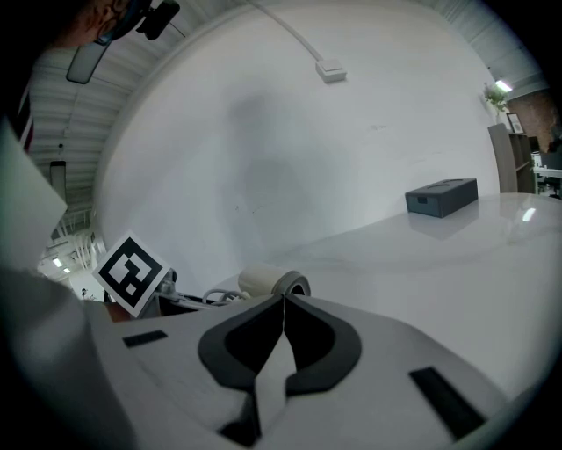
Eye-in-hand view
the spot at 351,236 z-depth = 382 mm
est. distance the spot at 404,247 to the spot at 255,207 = 453 mm
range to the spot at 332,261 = 301 mm
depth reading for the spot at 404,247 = 221 mm
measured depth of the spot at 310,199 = 433 mm
